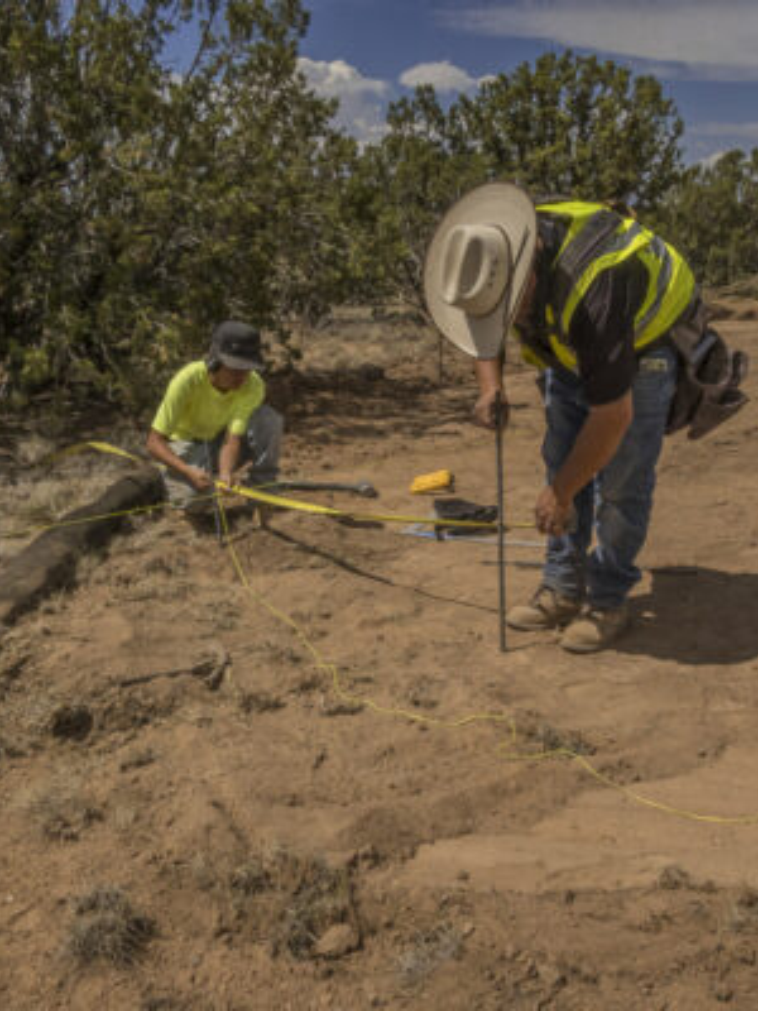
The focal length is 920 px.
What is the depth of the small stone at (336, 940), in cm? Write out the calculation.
Edge pixels: (314, 941), (361, 941)
Actual size ~ 10.8 cm
Size in the image = 361 - 314 = 47 px
Depth = focal length * actual size / size in the image = 920 * 10.8 / 47 = 211.4 cm
